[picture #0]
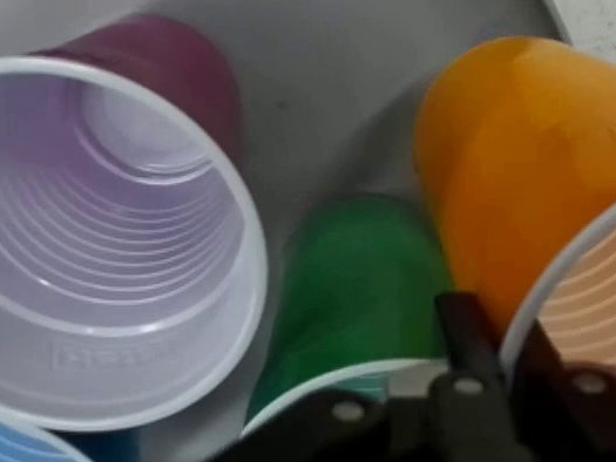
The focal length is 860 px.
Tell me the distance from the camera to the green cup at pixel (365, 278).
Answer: 0.248 m
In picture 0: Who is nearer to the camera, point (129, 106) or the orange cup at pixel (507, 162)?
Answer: the orange cup at pixel (507, 162)
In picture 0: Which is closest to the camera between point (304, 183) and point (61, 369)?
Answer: point (61, 369)
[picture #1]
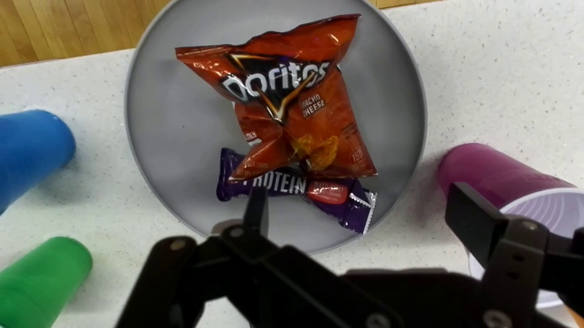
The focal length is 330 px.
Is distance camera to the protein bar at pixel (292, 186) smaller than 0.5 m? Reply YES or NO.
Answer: YES
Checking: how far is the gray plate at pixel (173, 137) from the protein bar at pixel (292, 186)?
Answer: 0.123 m
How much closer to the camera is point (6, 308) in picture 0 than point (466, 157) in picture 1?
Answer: 0.051 m
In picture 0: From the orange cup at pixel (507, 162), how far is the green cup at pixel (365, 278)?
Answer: 0.082 m
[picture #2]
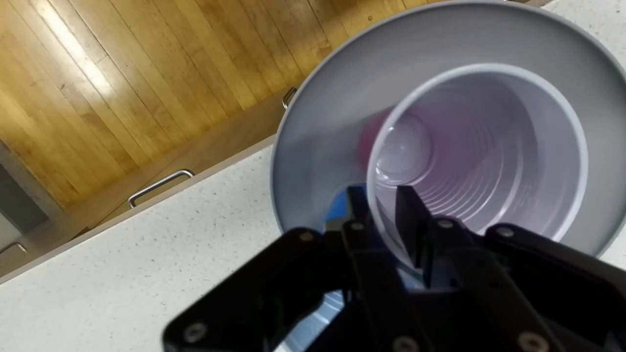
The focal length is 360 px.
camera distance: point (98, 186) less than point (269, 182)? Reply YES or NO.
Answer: NO
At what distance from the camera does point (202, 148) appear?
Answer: 1.033 m
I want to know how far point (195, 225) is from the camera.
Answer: 0.325 m
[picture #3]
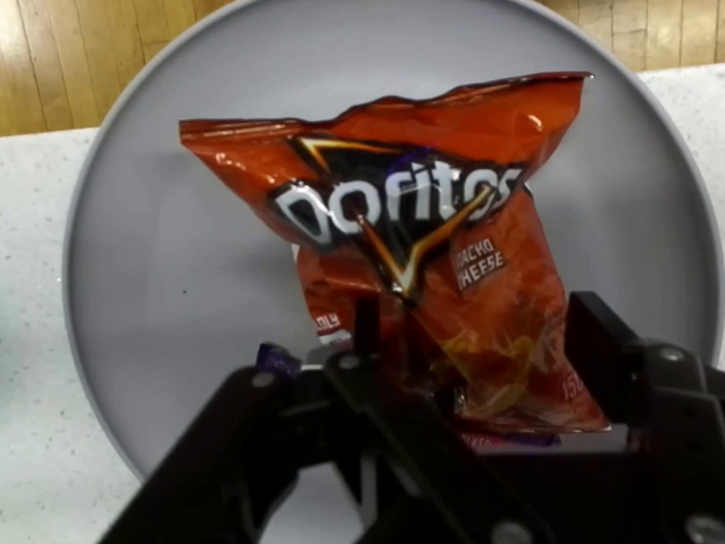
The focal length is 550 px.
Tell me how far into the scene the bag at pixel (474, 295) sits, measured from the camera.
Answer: 0.169 m
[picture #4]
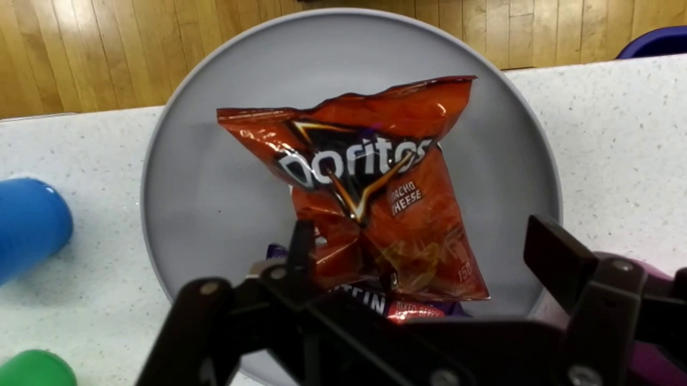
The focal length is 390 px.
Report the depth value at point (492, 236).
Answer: 0.253 m
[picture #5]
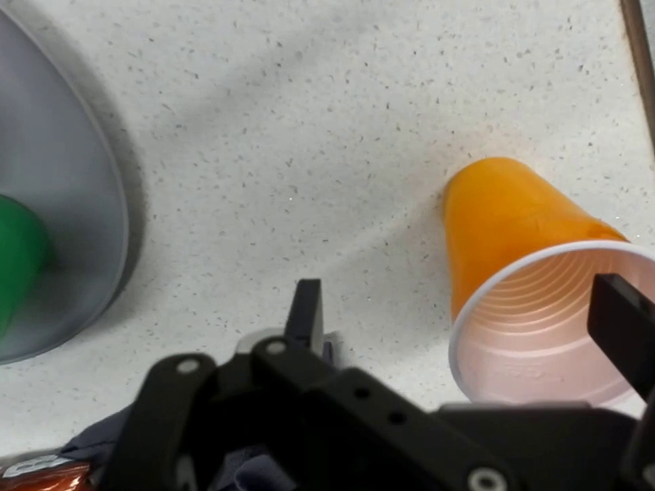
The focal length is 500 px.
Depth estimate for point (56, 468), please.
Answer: 0.388 m
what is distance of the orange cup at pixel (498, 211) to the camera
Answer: 0.210 m
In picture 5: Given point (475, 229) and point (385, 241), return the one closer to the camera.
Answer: point (475, 229)
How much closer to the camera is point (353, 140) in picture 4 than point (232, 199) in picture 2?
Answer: 0.128 m
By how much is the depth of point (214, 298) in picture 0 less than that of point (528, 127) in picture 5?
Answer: 0.035 m
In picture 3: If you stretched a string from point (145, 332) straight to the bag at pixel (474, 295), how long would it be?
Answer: 0.156 m
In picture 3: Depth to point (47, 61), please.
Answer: 1.106 m
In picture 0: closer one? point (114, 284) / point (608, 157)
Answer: point (608, 157)
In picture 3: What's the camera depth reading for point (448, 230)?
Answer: 0.159 m
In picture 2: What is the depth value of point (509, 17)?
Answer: 0.220 m
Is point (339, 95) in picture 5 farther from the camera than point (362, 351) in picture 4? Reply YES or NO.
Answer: YES
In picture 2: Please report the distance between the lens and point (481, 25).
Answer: 0.226 m
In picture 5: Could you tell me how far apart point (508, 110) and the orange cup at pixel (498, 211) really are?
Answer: 0.077 m
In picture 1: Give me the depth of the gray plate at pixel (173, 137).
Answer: 0.315 m
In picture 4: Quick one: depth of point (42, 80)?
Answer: 1.155 m
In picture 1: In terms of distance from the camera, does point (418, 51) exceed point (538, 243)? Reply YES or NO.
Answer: YES
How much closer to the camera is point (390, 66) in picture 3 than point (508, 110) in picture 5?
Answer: 0.048 m
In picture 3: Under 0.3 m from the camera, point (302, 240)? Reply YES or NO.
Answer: YES
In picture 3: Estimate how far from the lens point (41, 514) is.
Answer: 0.291 m
